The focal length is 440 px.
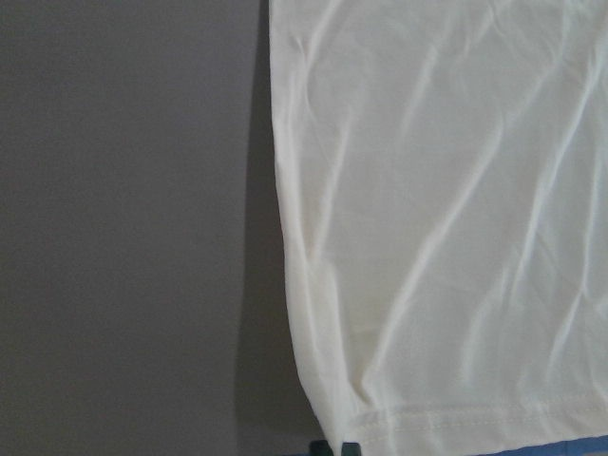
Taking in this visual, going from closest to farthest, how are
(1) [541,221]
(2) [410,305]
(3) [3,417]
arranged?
1. (3) [3,417]
2. (2) [410,305]
3. (1) [541,221]

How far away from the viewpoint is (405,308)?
0.654 ft

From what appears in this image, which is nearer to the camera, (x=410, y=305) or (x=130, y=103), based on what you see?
(x=130, y=103)

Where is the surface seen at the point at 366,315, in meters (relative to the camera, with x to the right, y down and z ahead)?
(0.027, 0.037, 0.194)

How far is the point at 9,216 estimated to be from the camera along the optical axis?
0.525ft

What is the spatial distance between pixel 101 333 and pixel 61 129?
0.078m

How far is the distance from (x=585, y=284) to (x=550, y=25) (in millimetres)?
133

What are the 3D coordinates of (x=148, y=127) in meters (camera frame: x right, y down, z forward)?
(-0.061, -0.040, 0.174)

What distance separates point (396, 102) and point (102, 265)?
14.3 cm

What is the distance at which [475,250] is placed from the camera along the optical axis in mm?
211

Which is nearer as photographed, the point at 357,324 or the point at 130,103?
the point at 130,103

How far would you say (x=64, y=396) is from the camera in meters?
0.162

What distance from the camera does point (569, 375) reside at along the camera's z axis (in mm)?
222

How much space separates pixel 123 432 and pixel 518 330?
0.595ft

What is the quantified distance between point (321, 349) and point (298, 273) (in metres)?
0.032

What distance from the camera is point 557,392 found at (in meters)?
0.220

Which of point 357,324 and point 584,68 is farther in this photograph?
point 584,68

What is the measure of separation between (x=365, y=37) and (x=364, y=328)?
12.9 cm

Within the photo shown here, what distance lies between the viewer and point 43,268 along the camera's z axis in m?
0.162

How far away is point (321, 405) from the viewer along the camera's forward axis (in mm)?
165

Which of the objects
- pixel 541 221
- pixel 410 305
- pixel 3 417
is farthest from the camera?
pixel 541 221

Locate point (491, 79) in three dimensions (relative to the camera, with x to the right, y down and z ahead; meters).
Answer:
(0.091, -0.074, 0.215)

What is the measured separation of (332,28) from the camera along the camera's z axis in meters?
0.194
